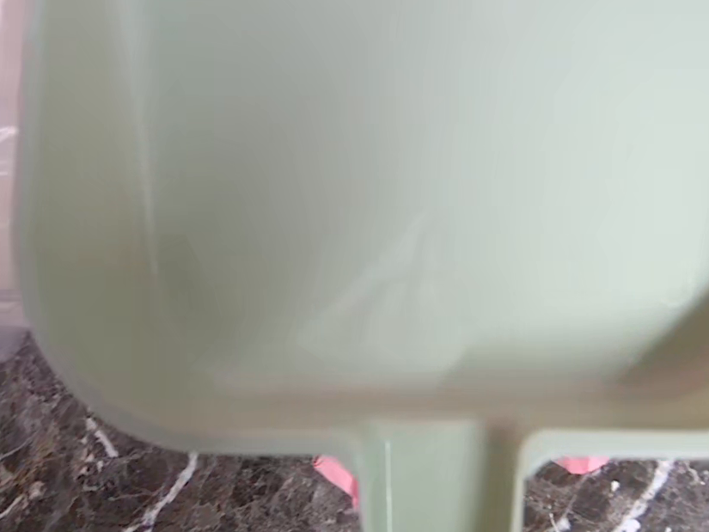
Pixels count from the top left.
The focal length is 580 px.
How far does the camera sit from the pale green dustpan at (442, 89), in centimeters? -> That's 9.6 centimeters.
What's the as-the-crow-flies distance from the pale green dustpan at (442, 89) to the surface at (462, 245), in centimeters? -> roughly 2.4 centimeters
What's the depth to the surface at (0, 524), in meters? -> Depth: 0.483 meters.
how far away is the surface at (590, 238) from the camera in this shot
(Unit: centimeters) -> Its depth is about 8.7 centimeters.
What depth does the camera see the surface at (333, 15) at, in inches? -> Close to 4.1 inches.
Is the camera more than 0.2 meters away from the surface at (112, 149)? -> No.
